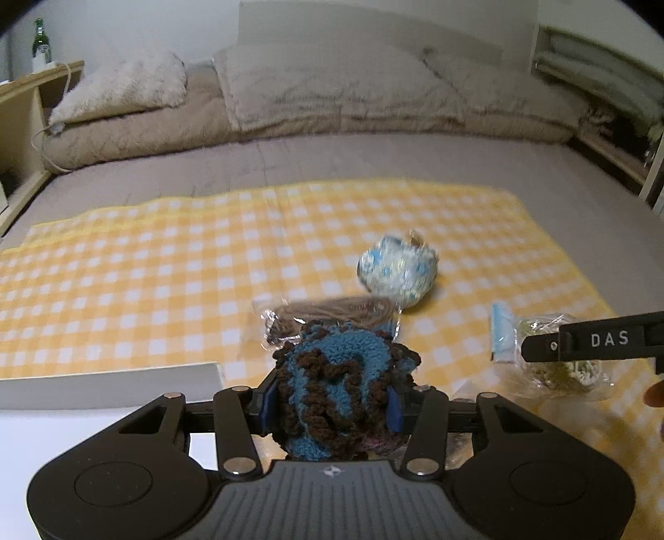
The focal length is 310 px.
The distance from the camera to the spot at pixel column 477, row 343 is 30.1 cm.
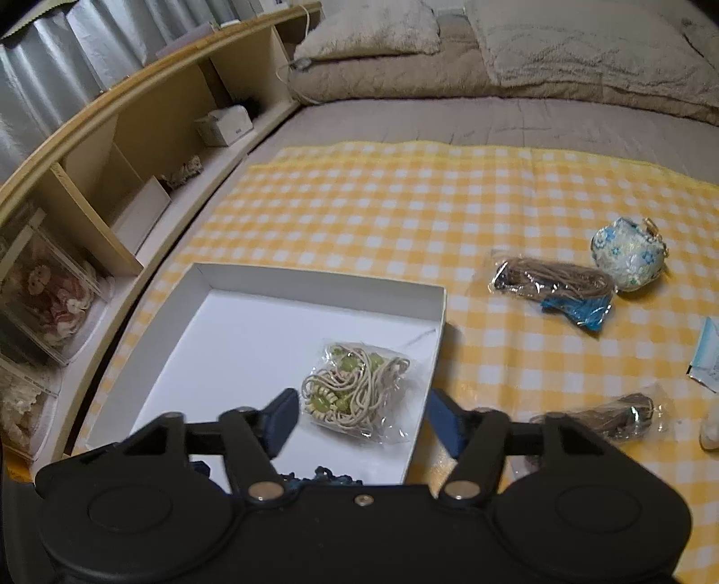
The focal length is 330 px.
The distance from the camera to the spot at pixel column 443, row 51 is 62.7 cm.
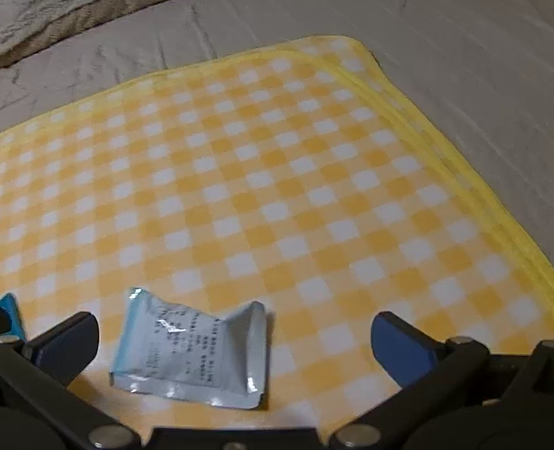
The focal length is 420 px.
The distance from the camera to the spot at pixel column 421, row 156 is 34.3 cm.
